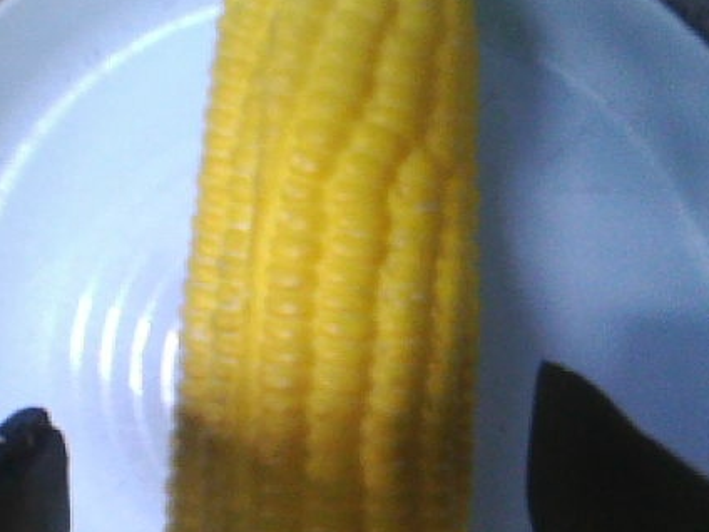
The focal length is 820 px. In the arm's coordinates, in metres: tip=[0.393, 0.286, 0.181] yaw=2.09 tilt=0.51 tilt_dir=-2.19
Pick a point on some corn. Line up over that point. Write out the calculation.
Corn: at (320, 480)
Going straight down, the gripper lands at: (308, 462)
Offset right in the picture ≈ 0.002 m
Offset up in the picture ≈ -0.002 m
Picture right, in the arm's axes = (cos(yaw), sin(yaw)) = (cos(2.09), sin(2.09)) = (-0.496, 0.868)
Picture up, in the arm's axes = (-sin(yaw), cos(yaw)) = (-0.868, -0.496)
Move = offset right × picture right + offset up × picture up = 0.002 × (-0.496, 0.868) + (-0.002) × (-0.868, -0.496) = (0.001, 0.003) m
Goal = tip + move = (0.393, 0.286) + (0.001, 0.003) = (0.394, 0.289) m
Length of the move = √(0.001² + 0.003²) = 0.003 m
Lined up to begin with (within 0.02 m)? 0.003 < 0.02, so yes
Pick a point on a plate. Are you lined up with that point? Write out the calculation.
Plate: at (654, 263)
Going straight down, the gripper lands at: (308, 462)
Offset right in the picture ≈ 0.054 m
Offset up in the picture ≈ 0.029 m
Picture right, in the arm's axes = (cos(yaw), sin(yaw)) = (cos(2.09), sin(2.09)) = (-0.496, 0.868)
Picture up, in the arm's axes = (-sin(yaw), cos(yaw)) = (-0.868, -0.496)
Move = offset right × picture right + offset up × picture up = 0.054 × (-0.496, 0.868) + 0.029 × (-0.868, -0.496) = (-0.052, 0.032) m
Goal = tip + move = (0.393, 0.286) + (-0.052, 0.032) = (0.341, 0.318) m
Length of the move = √((-0.052)² + 0.032²) = 0.061 m
Lined up (within 0.02 m)? 0.061 ≥ 0.02, so no
